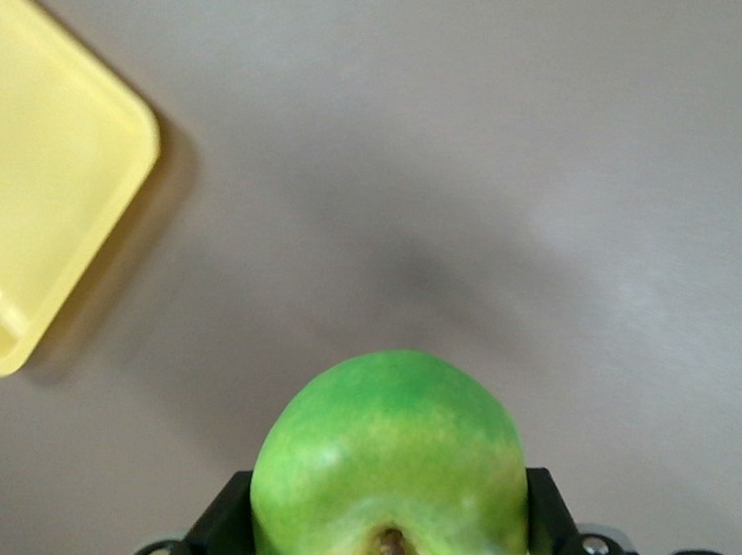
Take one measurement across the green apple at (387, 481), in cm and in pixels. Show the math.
Physical span ≈ 7.3 cm
Endpoints: (251, 481), (525, 481)
Apparent span = 525 - 251 = 274 px
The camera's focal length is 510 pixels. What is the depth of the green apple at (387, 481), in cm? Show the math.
Depth = focal length * physical span / apparent span = 510 * 7.3 / 274 = 13.6 cm
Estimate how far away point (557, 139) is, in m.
0.33
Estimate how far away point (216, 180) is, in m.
0.39
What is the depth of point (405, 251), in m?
0.36
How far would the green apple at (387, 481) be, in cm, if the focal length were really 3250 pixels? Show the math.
Depth = focal length * physical span / apparent span = 3250 * 7.3 / 274 = 86.6 cm
